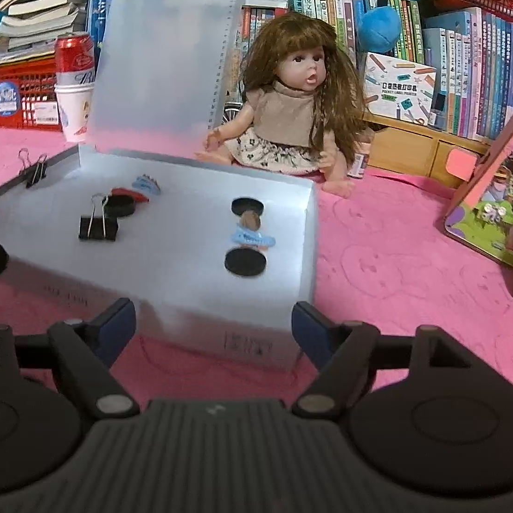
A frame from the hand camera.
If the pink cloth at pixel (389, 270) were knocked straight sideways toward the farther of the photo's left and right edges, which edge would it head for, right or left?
Left.
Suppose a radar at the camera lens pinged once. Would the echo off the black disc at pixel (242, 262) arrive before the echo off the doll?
Yes.
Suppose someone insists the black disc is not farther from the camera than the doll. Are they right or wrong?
Right.
